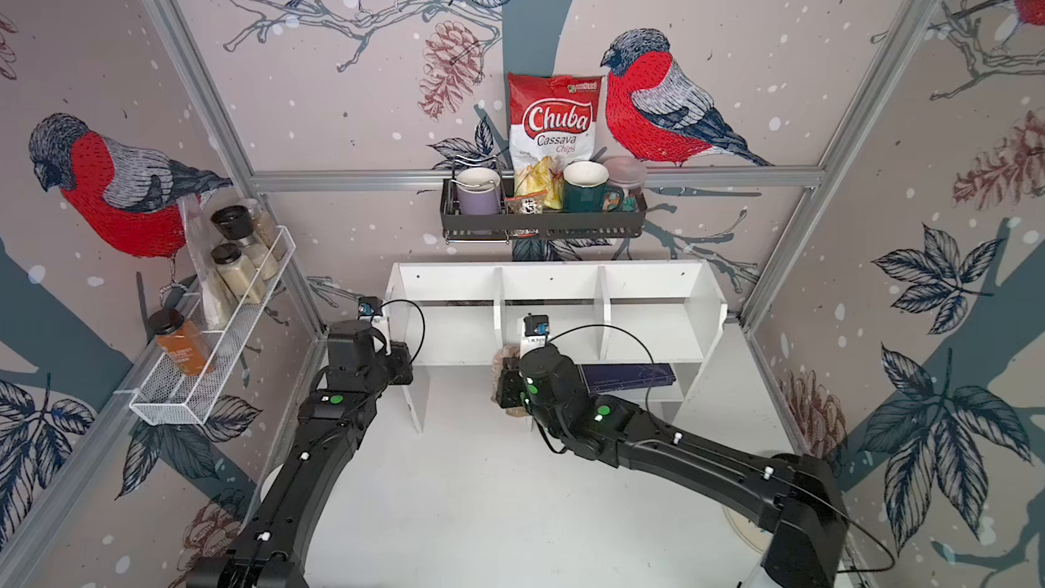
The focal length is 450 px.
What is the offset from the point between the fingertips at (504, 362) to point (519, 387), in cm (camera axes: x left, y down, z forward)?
-2.3, 3.8, -10.3
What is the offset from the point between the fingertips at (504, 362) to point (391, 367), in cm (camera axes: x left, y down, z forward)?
17.9, 0.7, -6.8
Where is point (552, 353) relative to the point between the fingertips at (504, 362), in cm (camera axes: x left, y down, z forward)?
-6.5, -1.3, -19.7
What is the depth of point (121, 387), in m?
0.64
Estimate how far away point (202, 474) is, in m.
0.82
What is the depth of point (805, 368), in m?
1.05
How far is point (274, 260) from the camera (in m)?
0.88
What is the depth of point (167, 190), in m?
0.75
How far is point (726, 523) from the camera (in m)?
0.88
